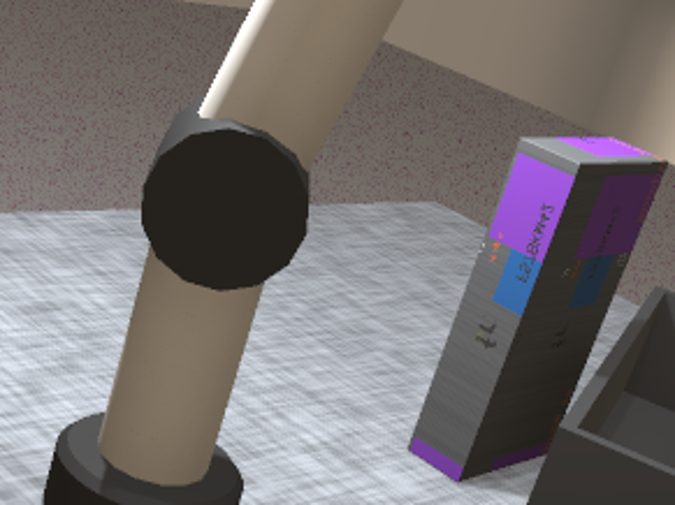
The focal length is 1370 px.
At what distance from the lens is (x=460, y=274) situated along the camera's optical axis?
1.069 m

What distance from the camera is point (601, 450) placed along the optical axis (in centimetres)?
62.9

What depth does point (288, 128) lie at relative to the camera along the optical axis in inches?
19.99

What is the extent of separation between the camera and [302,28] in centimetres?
49.6

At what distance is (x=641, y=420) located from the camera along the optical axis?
0.881m

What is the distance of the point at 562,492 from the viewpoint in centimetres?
63.9

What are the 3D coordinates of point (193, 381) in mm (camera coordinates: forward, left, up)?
(538, 57, -51)

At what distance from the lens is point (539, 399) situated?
2.462 feet

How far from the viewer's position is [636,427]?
86.7 cm

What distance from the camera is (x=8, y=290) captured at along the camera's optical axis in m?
0.779
